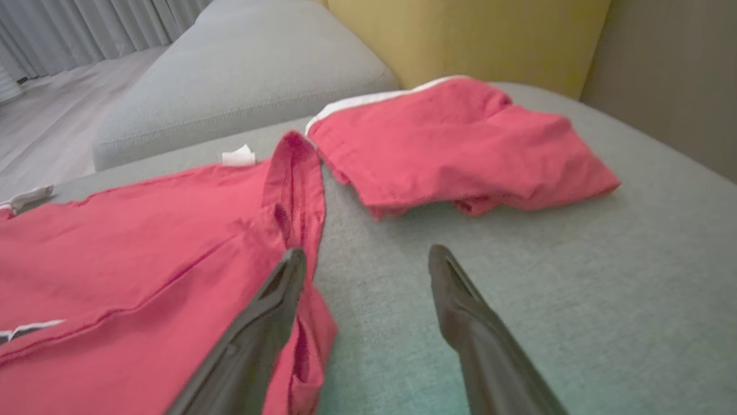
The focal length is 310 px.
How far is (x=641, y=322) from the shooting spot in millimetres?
140

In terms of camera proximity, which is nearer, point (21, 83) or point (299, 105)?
point (299, 105)

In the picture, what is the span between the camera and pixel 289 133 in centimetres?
24.8

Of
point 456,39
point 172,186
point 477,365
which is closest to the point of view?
point 477,365

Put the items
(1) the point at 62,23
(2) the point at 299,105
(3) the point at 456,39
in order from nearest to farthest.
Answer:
1. (3) the point at 456,39
2. (2) the point at 299,105
3. (1) the point at 62,23

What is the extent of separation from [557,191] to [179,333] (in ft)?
0.692

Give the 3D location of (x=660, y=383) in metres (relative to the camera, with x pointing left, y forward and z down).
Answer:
(-0.121, 0.120, 0.072)

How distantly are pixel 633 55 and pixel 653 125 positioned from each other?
0.115m

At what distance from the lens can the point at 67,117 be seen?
1.697m

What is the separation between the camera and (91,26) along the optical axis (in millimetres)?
2704

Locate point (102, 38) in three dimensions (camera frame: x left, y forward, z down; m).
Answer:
(2.395, 2.768, -1.520)

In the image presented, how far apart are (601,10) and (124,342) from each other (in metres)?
0.692

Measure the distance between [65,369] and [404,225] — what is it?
0.188 meters

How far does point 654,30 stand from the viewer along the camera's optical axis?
1.529 feet

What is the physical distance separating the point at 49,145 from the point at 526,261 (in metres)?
2.067

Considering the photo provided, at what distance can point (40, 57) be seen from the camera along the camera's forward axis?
2.692 metres

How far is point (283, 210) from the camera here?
0.510ft

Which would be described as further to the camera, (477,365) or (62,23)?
(62,23)

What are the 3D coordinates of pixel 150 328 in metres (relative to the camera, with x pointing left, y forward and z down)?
(0.106, 0.144, 0.058)

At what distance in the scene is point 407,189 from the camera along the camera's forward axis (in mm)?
176

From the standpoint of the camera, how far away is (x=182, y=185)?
247mm

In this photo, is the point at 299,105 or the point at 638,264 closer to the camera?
the point at 638,264

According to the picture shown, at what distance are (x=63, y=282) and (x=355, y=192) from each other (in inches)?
7.38
